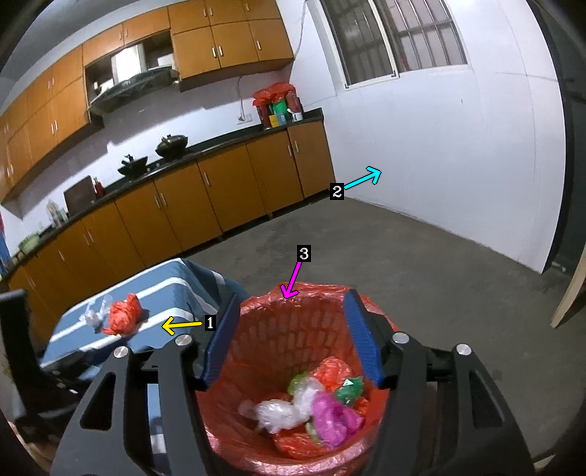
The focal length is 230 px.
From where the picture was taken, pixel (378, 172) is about 1575 mm away.
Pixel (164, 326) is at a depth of 345 mm.
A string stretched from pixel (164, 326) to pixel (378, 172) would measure 1655 mm.
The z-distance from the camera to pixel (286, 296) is 354 mm.
